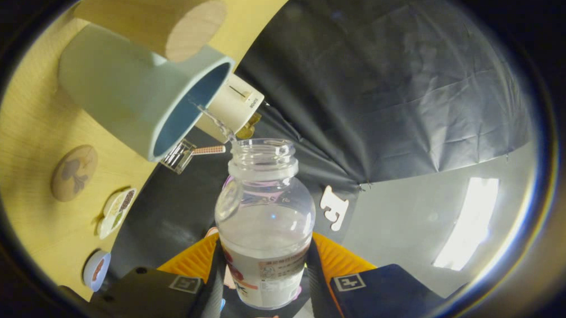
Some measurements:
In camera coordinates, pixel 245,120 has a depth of 44.1 centimetres.
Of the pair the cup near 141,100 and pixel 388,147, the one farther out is pixel 388,147.
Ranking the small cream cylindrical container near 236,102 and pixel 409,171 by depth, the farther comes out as pixel 409,171.
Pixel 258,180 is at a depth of 9.5 centimetres.
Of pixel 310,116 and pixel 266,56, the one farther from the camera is pixel 310,116.
